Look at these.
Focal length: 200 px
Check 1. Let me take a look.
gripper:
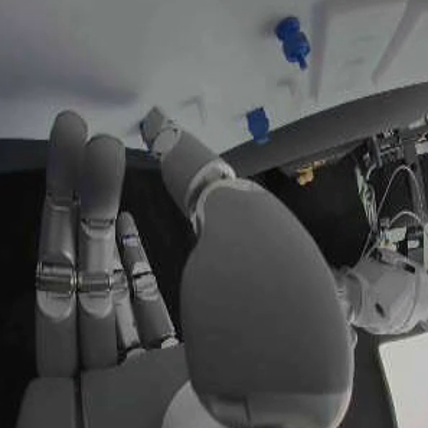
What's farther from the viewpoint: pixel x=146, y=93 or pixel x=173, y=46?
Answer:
Pixel x=146, y=93.
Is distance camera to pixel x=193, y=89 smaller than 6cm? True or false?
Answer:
False.
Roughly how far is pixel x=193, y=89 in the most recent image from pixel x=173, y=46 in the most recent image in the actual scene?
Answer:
4.0cm.
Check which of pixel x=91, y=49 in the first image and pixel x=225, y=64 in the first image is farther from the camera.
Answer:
Pixel x=225, y=64 in the first image.
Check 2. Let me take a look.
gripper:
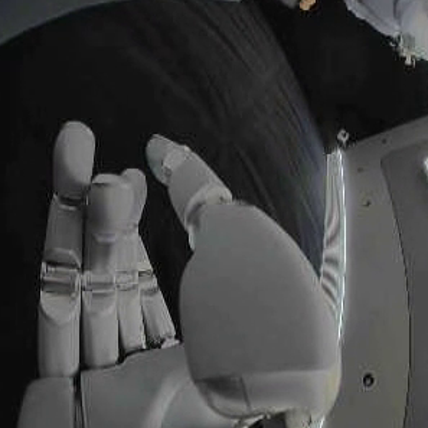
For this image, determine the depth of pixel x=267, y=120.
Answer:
130.1cm.
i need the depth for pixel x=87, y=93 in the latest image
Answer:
46.6cm.
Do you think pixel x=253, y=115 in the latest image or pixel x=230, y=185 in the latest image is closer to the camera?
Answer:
Pixel x=230, y=185 in the latest image.
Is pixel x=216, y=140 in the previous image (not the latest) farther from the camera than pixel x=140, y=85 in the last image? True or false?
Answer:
False.
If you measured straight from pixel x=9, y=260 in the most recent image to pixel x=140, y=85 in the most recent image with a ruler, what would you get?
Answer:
60.1cm.
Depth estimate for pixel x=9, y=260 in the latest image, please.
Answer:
26.5cm.
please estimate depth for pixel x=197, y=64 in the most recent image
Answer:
87.1cm.
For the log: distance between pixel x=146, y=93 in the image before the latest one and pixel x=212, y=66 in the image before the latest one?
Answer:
4.0cm.
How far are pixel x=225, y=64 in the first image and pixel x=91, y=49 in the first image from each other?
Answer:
7.2cm.
